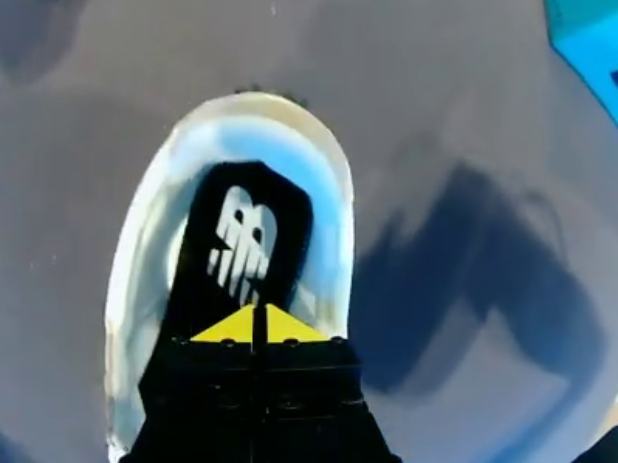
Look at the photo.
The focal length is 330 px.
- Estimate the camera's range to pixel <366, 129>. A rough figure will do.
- Looks like 20 centimeters.
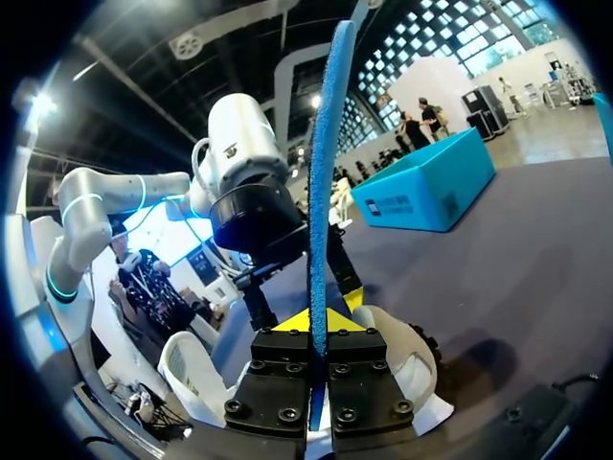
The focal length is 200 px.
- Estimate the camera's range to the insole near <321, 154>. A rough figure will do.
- Looks like 7 centimeters.
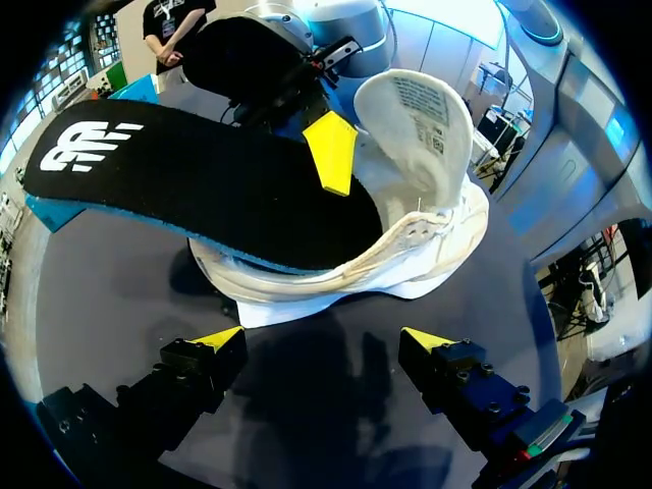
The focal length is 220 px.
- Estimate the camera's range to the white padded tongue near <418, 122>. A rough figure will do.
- Looks like 10 centimeters.
